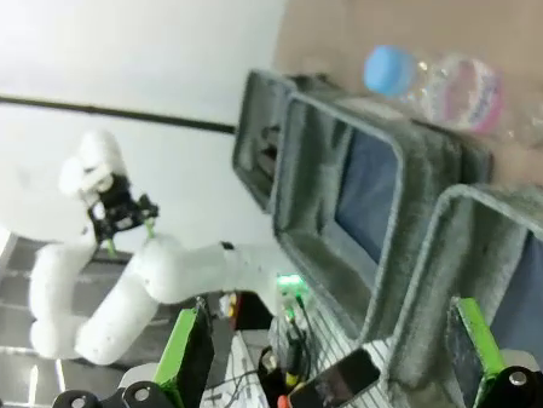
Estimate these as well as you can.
In this image, the depth of the spot at pixel <125, 121> is roughly 1.47 meters.
The camera sees the spot at pixel <18, 299> at a depth of 3.78 meters.
In this image, the depth of the spot at pixel <125, 133> is roughly 1.51 meters.
